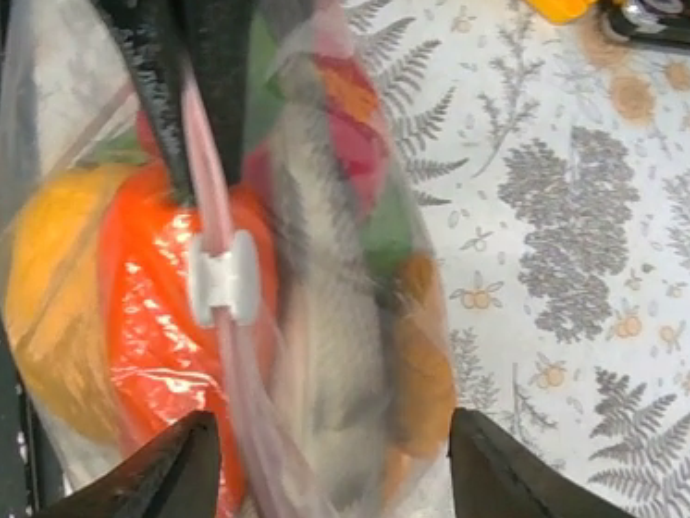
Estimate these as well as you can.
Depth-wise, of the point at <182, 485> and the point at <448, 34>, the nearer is the point at <182, 485>.
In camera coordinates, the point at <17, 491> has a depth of 38 cm.
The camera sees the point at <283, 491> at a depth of 14 cm.
